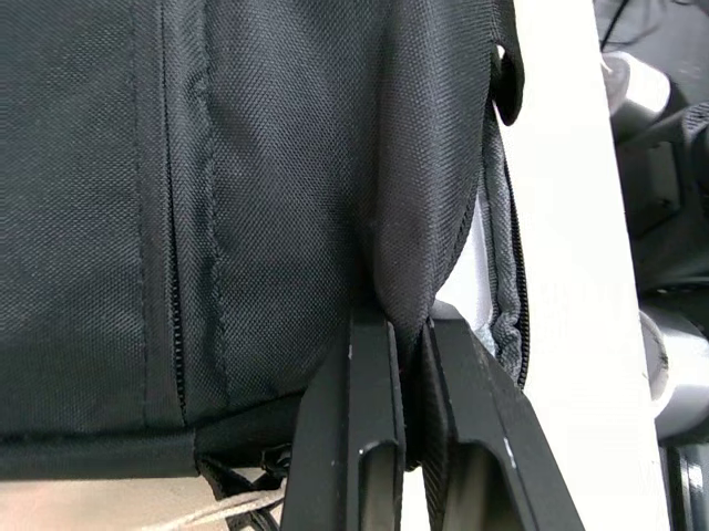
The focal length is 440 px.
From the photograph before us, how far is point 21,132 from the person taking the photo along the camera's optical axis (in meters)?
0.102

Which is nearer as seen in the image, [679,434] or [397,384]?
[397,384]

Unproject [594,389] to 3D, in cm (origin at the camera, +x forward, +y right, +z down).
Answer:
(14.1, 7.8, 4.1)

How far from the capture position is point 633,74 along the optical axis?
1.118 feet

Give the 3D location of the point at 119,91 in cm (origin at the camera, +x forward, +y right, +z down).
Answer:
(9.7, -5.3, -3.9)

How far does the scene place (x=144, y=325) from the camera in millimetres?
93

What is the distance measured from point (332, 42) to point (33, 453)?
0.380ft

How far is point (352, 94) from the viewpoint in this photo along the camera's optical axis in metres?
0.099

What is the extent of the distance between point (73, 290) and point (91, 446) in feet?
0.116

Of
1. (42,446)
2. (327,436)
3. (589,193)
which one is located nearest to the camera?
(327,436)

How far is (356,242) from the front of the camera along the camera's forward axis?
9.8 cm

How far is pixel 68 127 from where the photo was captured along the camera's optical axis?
0.099 m

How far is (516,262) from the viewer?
112 millimetres

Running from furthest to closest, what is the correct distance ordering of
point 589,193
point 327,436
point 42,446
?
point 589,193, point 42,446, point 327,436

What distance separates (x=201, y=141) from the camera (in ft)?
0.313

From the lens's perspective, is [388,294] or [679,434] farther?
[679,434]

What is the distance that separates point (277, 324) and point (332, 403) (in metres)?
0.035

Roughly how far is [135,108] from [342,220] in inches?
2.04

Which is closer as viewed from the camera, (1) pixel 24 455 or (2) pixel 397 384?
(2) pixel 397 384

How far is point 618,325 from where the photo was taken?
0.152 m

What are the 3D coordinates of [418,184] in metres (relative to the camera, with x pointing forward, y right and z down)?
(0.081, 0.012, -0.015)

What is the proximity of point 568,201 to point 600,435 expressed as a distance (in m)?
0.087

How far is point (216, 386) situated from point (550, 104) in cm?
18.1
